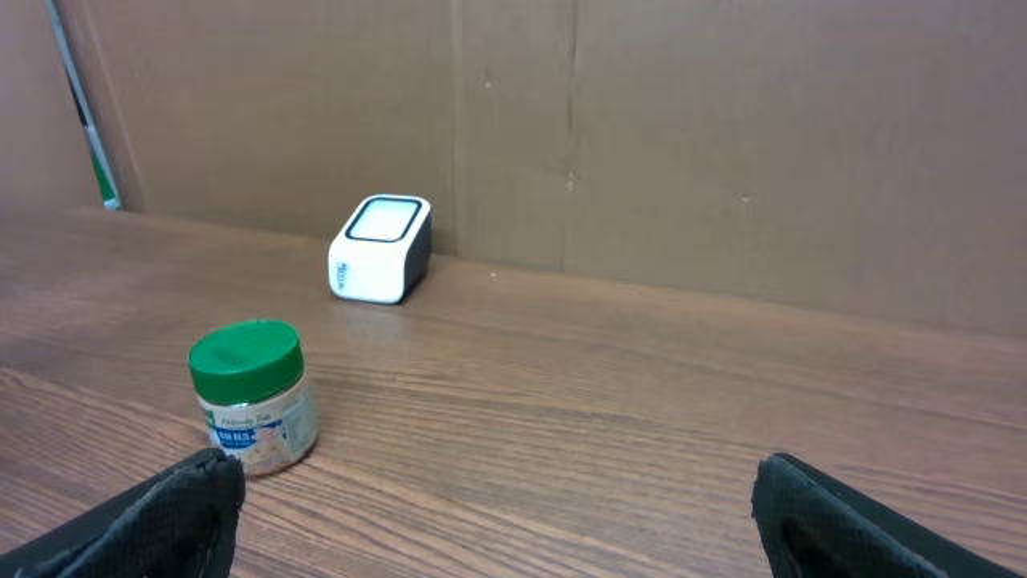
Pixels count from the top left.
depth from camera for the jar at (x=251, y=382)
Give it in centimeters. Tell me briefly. The jar at (x=251, y=382) lies at roughly 30.9 cm from the camera.
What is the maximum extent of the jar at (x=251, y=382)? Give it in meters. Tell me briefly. The overall length of the jar at (x=251, y=382) works out to 0.098 m.
